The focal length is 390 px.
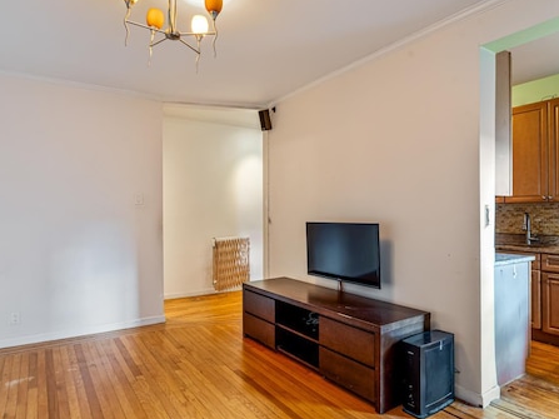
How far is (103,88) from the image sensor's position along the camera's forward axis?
13.6 feet

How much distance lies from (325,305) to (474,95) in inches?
70.8

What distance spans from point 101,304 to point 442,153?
363 centimetres

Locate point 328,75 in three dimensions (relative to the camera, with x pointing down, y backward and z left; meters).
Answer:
(-1.29, -3.74, -0.47)

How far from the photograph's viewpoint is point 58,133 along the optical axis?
3.94 meters

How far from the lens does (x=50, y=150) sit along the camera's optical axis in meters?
3.91

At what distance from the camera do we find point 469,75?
2522 mm

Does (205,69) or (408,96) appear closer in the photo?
(408,96)

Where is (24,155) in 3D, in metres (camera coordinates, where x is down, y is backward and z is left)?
(-0.52, -3.79, 2.47)

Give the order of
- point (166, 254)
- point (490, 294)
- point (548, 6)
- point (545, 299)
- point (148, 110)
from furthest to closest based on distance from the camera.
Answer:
point (166, 254), point (148, 110), point (545, 299), point (490, 294), point (548, 6)

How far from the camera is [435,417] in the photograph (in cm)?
235

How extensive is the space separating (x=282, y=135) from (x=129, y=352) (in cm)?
277

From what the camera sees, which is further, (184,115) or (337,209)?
(184,115)

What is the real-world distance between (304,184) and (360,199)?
880 mm

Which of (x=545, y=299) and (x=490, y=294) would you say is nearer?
(x=490, y=294)

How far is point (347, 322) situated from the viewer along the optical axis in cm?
268

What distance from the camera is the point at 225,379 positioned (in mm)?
2932

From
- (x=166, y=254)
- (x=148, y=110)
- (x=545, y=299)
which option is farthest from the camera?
(x=166, y=254)

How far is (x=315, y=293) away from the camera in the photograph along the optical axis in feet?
11.3

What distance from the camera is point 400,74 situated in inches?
118

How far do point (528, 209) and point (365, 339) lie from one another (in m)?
2.96

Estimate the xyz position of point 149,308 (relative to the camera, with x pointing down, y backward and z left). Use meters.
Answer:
(1.13, -4.38, 1.48)

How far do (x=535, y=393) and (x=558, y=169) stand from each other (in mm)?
2230
